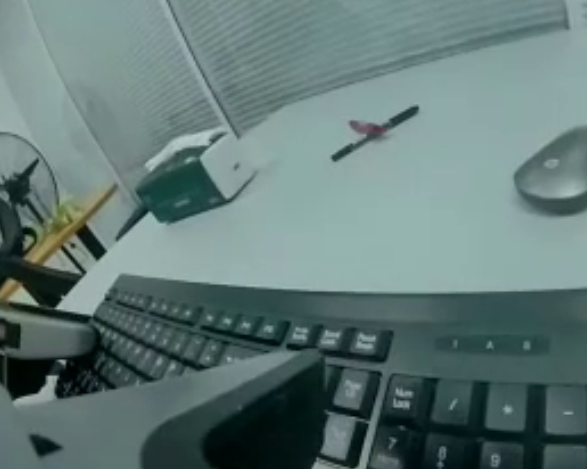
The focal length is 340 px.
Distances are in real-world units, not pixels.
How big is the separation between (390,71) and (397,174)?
559 mm

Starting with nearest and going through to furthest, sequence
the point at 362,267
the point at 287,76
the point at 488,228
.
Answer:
the point at 488,228 < the point at 362,267 < the point at 287,76

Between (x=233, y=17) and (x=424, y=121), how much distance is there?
30.61 inches

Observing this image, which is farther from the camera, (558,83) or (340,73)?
(340,73)

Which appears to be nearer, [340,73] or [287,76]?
[340,73]

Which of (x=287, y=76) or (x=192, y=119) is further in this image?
(x=192, y=119)

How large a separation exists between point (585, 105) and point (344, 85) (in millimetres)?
699

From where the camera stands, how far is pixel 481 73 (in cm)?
43.4

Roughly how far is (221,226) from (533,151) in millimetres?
363

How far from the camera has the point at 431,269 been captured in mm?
198

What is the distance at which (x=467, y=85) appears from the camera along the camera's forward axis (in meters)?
0.417

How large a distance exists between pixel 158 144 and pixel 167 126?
0.147 m

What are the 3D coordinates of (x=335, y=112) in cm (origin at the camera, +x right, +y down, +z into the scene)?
(6.8, -22.8, 64.0)

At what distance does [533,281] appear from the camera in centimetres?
14.5

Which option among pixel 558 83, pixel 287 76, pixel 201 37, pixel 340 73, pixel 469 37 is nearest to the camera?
pixel 558 83

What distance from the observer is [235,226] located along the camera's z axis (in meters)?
0.432

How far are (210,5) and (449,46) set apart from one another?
69.6 centimetres

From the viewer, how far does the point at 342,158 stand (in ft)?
1.387

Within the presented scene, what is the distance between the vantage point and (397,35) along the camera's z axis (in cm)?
68.6

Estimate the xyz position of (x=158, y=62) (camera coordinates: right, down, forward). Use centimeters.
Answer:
(-50.9, -56.3, 120.3)

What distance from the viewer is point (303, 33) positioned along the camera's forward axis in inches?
32.44

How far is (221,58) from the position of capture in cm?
103.1

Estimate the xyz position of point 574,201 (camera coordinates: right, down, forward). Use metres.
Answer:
(0.153, -0.016, 0.146)
